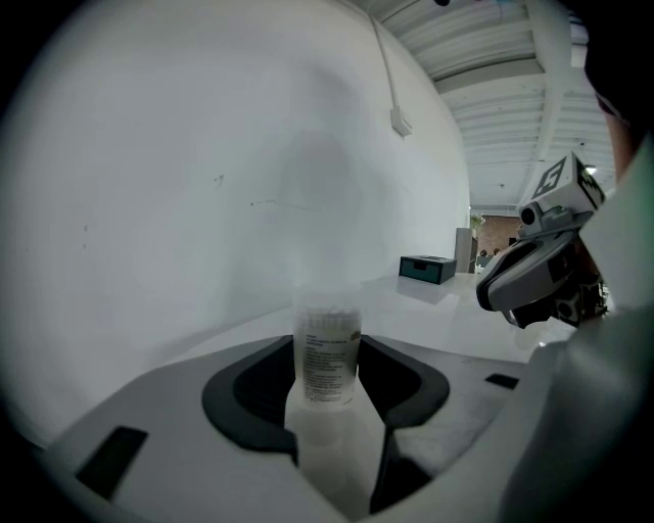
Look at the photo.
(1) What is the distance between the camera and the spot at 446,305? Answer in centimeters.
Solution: 27.6
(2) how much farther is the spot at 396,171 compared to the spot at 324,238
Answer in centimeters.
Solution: 13.4
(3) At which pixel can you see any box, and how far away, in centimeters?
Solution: 428,269, 45.1 cm
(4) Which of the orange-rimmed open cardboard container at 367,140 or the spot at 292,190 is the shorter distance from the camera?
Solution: Orange-rimmed open cardboard container not found.
